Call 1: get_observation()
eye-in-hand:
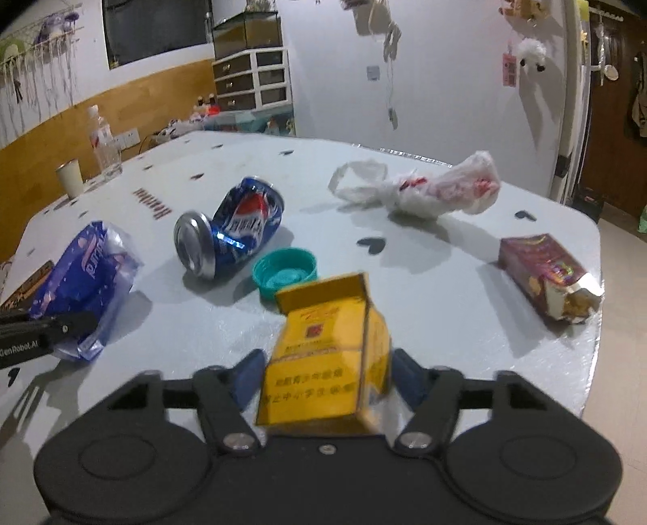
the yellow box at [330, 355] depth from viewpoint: 0.115 m
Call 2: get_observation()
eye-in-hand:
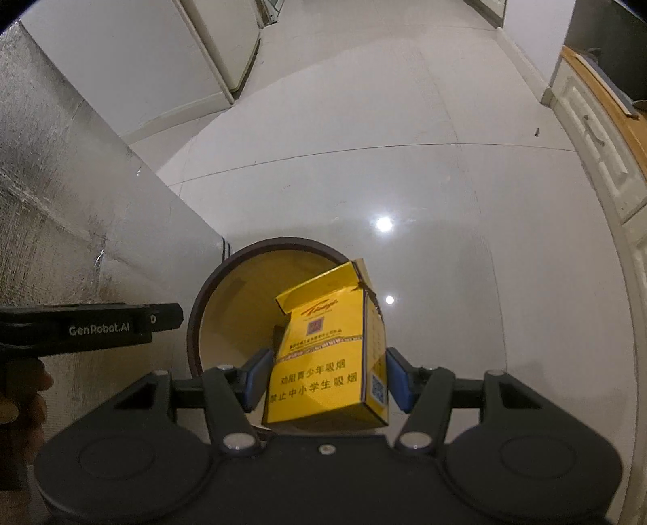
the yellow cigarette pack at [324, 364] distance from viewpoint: 0.115 m
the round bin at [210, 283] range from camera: 0.375 m
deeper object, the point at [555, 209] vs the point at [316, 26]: The point at [316, 26]
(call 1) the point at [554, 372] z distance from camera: 0.145 m
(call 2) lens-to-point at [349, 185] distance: 0.689 m
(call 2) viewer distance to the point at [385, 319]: 0.583 m
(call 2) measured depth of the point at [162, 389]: 0.074 m
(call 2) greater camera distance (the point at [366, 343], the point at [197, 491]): The point at [366, 343]
